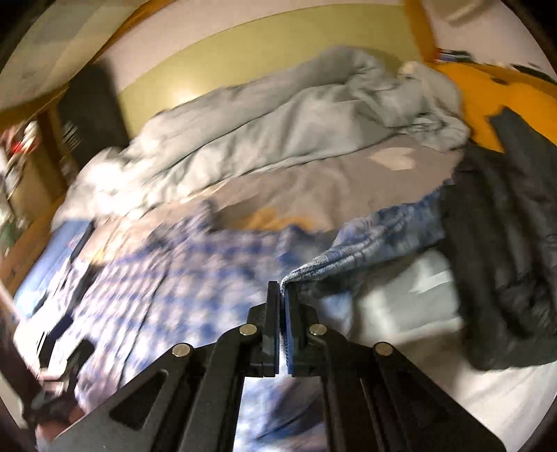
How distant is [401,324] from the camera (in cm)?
15.1

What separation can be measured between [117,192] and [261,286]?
2.382 ft

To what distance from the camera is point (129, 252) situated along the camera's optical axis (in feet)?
1.488

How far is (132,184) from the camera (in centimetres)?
57.9

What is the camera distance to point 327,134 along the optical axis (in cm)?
46.8

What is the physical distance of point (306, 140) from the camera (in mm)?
485

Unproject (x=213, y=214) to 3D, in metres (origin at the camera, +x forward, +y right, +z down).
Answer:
(0.369, -0.114, -0.031)

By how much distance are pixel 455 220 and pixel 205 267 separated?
0.310 m

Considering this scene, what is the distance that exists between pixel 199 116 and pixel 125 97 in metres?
0.667

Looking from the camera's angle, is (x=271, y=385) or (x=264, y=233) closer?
(x=271, y=385)

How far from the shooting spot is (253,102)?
49.8cm

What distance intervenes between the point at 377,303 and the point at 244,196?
1.146 ft

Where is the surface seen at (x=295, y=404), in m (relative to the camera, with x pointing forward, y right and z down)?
(0.117, 0.013, 0.125)

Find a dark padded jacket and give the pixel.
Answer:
(501, 250)

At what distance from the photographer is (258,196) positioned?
0.432m

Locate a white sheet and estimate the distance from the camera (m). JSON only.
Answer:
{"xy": [411, 306], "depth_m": 0.159}

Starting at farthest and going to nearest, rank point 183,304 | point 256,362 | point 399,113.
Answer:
point 399,113, point 183,304, point 256,362

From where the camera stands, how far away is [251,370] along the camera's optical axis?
64mm

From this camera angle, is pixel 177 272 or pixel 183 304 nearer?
pixel 183 304
